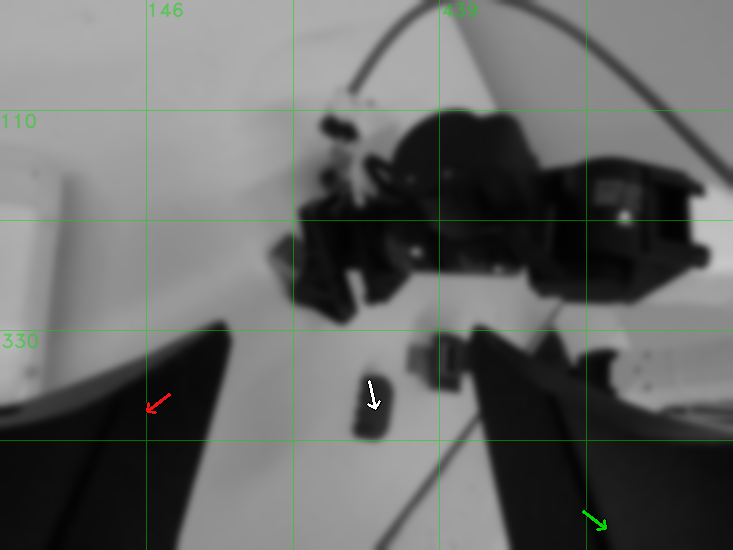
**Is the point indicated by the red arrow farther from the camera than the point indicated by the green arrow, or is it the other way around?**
the point indicated by the red arrow

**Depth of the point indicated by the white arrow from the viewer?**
44.3cm

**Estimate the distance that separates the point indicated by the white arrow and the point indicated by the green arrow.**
38.7cm

